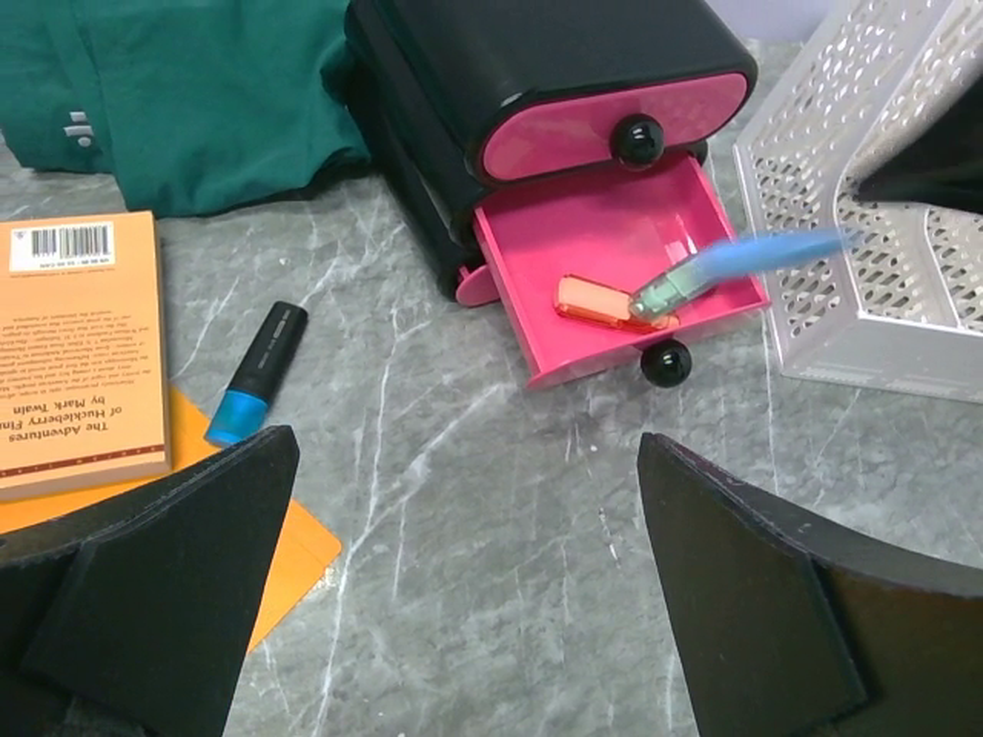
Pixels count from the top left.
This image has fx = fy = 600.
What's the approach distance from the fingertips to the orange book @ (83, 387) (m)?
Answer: Around 0.126 m to go.
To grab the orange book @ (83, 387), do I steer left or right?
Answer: Left!
